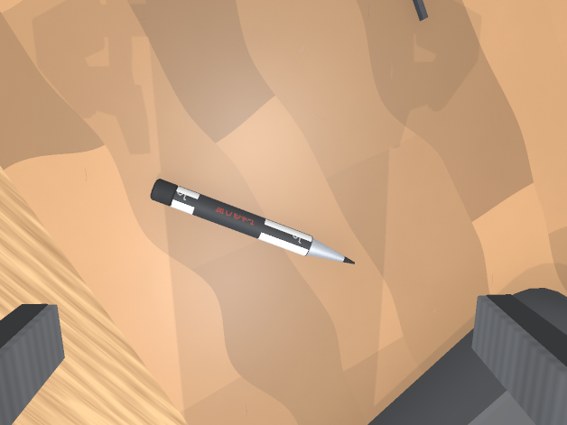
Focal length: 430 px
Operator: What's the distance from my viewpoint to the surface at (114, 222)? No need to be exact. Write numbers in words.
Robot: Eight inches.
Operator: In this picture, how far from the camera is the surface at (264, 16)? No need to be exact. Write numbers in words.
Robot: Eight inches.
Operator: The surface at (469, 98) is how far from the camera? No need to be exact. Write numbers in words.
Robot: Eight inches.
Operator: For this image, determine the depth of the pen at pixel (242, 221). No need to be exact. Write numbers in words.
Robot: Eight inches.
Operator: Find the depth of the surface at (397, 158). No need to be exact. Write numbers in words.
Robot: Nine inches.
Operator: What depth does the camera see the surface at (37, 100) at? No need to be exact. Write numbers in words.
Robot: Eight inches.
